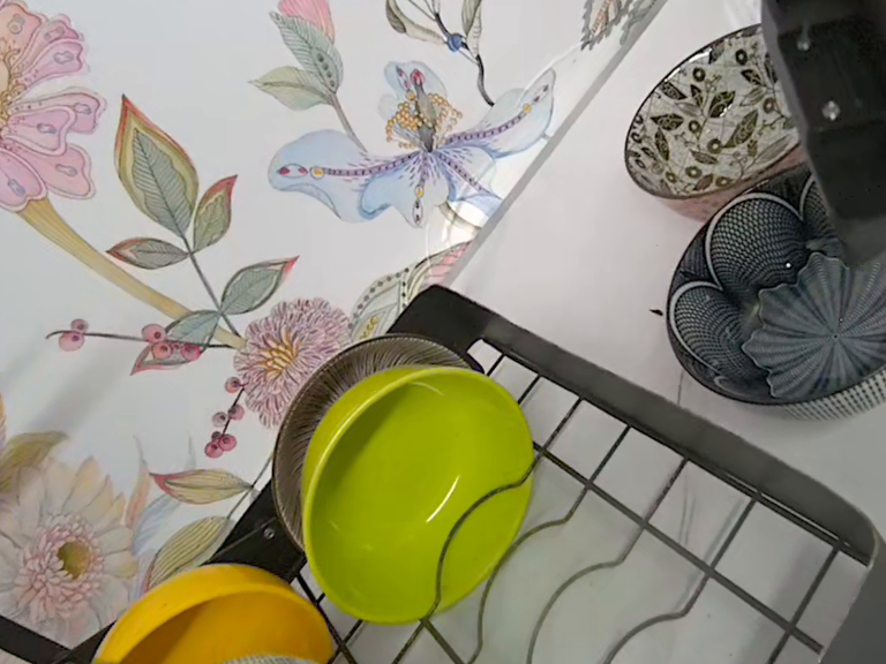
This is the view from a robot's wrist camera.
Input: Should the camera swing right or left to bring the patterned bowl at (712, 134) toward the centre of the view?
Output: right
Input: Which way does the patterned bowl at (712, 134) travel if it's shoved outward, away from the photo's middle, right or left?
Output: right
